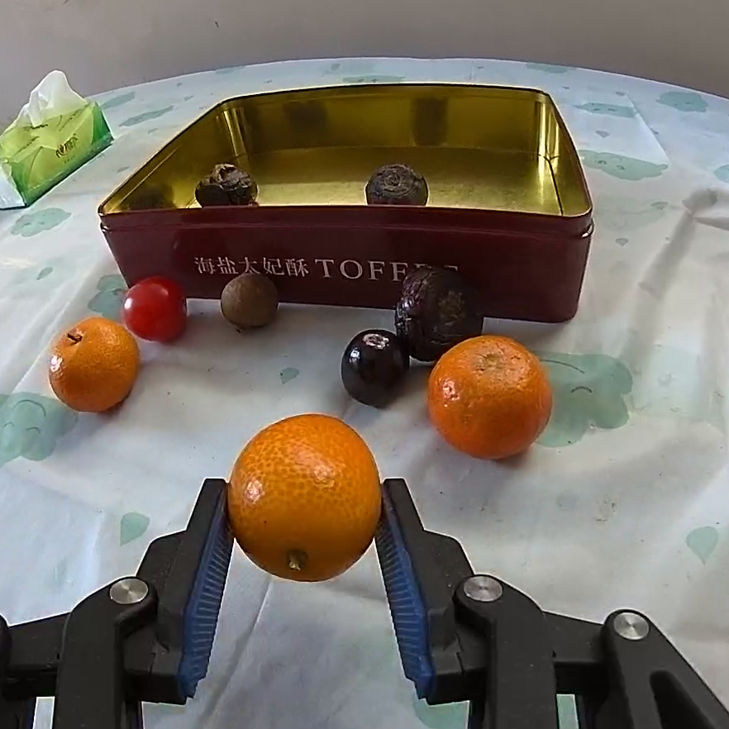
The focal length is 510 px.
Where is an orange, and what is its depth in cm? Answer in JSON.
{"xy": [302, 494], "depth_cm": 10.3}
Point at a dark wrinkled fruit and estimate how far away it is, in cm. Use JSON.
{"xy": [394, 184], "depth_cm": 26.0}
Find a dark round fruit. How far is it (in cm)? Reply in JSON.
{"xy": [440, 315], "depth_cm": 18.4}
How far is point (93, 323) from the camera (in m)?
0.20
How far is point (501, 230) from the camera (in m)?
0.18
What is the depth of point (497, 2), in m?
0.51
